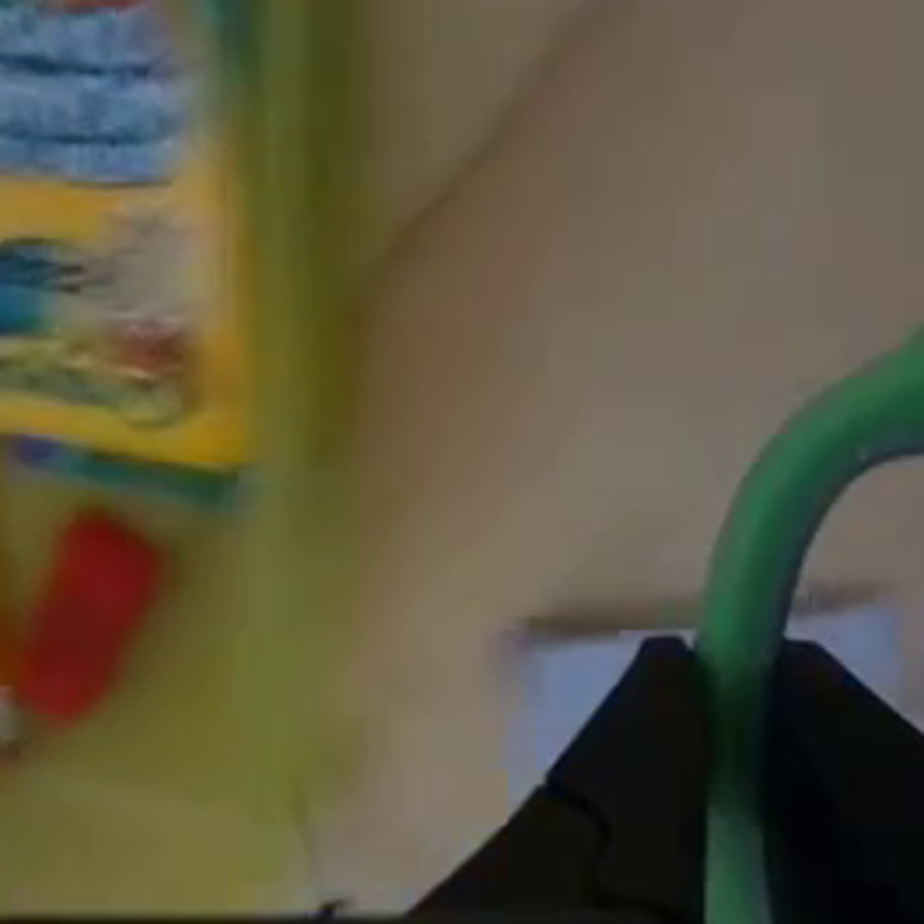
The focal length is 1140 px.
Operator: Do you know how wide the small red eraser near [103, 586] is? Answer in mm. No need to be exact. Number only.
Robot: 19
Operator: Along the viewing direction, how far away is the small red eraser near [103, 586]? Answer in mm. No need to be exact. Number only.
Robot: 217
